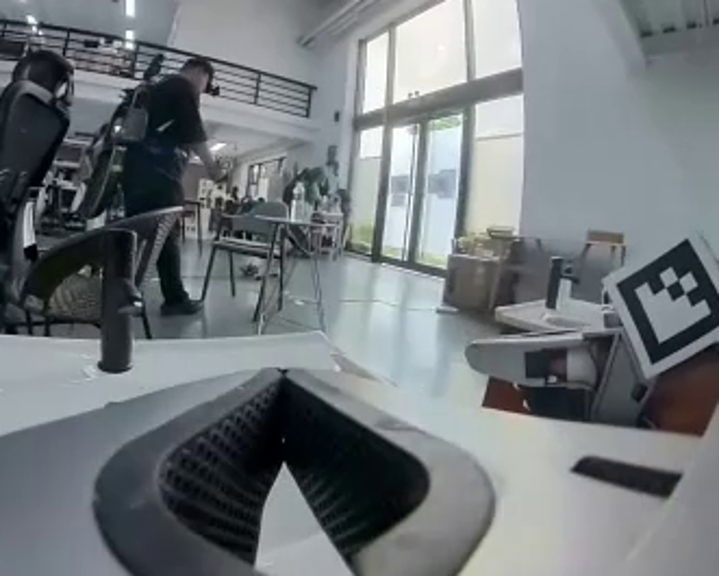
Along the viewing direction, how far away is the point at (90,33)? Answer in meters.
3.338 meters
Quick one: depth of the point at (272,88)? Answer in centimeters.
566.6 centimeters
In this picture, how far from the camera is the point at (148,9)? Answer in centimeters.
382.3 centimeters
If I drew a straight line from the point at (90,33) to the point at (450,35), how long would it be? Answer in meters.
6.222 meters
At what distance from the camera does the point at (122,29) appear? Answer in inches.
149.0 inches
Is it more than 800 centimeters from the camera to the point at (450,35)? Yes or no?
no
